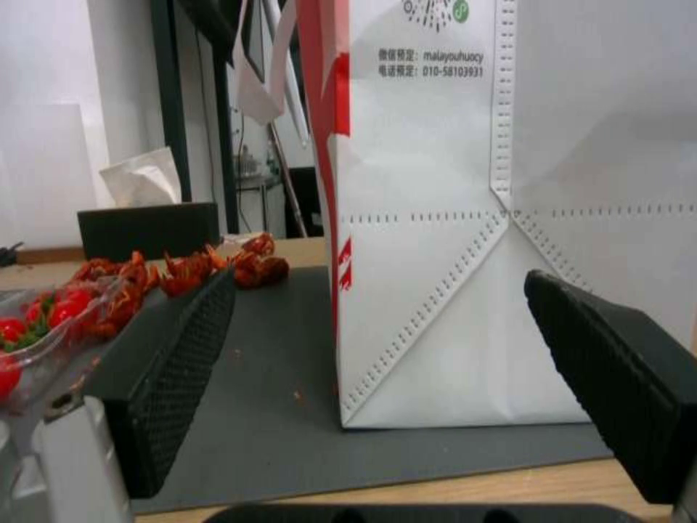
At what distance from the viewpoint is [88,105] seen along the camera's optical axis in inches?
28.65

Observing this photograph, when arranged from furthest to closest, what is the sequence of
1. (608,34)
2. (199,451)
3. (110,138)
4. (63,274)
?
(110,138)
(63,274)
(199,451)
(608,34)

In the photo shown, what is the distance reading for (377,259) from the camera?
20.0cm

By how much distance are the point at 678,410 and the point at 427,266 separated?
0.452ft

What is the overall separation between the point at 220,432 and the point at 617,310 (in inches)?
8.83

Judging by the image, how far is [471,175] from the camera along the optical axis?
19.9cm

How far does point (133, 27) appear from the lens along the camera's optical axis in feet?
2.791

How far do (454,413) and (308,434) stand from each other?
92mm

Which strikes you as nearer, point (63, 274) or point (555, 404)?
point (555, 404)

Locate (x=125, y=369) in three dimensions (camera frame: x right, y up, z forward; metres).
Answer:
(-0.048, -0.018, 0.075)

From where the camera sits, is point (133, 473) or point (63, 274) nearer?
point (133, 473)

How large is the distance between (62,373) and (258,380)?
0.175 m

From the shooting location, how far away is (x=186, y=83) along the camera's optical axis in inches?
38.39

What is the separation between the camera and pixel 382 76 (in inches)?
7.42

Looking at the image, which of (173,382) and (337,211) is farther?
(337,211)

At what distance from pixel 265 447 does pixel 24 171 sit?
0.787 metres

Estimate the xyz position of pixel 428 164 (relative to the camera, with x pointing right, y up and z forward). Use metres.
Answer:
(0.045, 0.039, 0.196)

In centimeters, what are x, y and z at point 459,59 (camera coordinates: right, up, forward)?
(6.0, 8.1, 19.0)

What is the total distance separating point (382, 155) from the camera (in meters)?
0.194

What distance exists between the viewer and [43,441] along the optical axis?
6.4 cm

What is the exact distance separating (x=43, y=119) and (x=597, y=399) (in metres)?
0.905

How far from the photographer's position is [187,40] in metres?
0.982

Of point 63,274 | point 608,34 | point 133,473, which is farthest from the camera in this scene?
point 63,274
